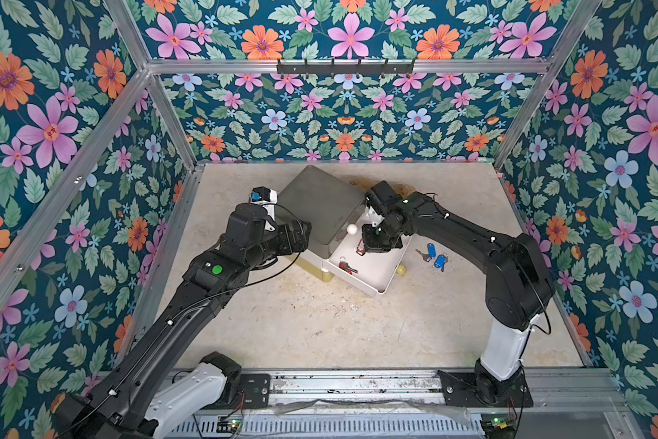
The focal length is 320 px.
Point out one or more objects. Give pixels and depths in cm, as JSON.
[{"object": "aluminium front rail", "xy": [314, 402], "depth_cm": 73.8}, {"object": "black hook rail", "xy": [332, 68], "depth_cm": 94.2}]
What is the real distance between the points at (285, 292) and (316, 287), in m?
0.088
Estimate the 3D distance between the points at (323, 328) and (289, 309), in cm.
10.6
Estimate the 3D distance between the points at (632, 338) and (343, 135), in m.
0.949
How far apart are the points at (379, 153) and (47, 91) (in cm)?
97.2
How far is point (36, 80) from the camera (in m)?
0.625
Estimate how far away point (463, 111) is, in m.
1.104
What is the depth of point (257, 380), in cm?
76.5
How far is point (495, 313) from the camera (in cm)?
53.0
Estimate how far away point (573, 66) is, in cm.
89.7
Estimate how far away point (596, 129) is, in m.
0.818
